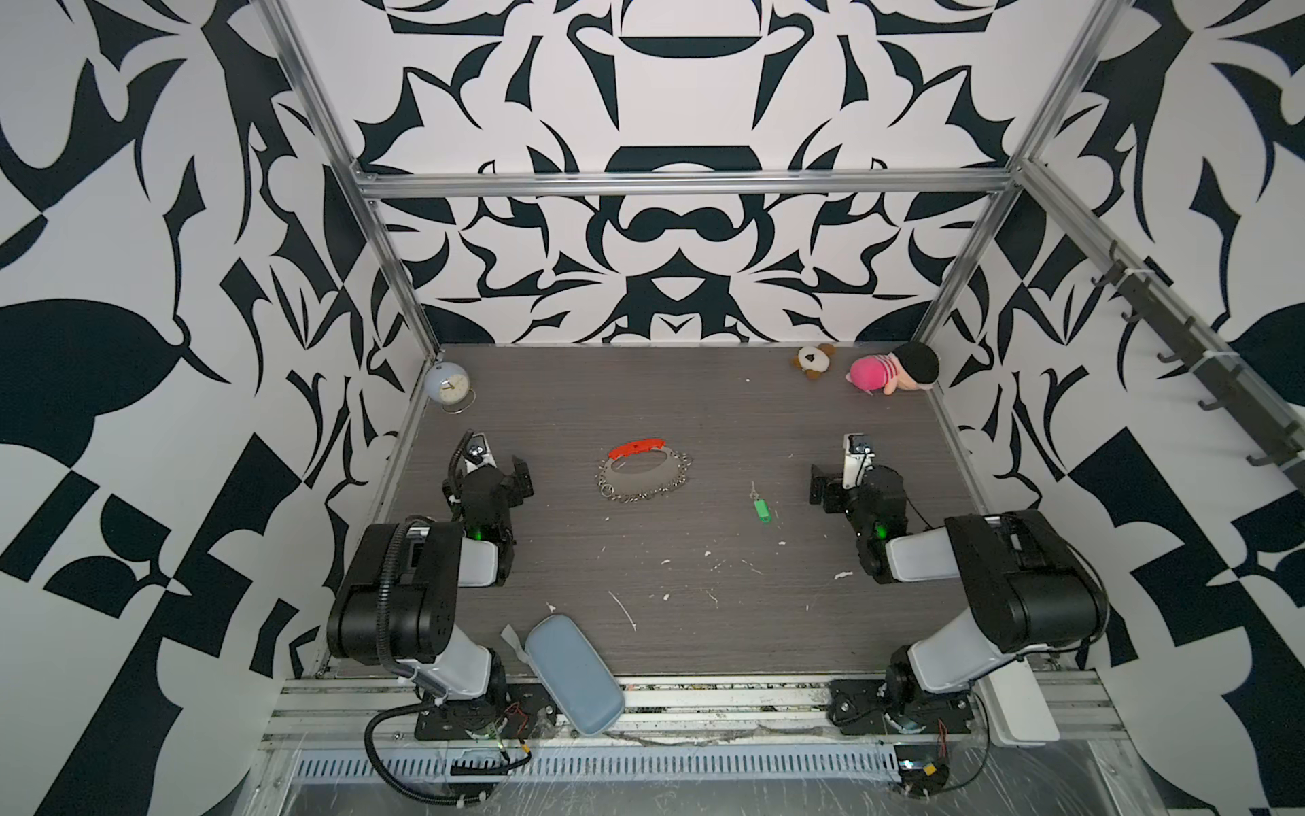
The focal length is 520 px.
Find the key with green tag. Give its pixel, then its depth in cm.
(762, 508), 97.3 cm
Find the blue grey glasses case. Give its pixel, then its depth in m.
(557, 647), 0.787 m
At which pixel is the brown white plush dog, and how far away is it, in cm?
(813, 362), 118.2 cm
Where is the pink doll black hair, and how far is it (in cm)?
(912, 365), 112.0 cm
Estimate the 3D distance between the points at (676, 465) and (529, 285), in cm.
52.3
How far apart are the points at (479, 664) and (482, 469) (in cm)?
26.1
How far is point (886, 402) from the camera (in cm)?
114.0
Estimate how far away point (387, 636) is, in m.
0.45
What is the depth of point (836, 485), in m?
0.87
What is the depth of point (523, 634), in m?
0.79
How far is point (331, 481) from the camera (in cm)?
90.3
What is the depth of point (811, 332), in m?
1.27
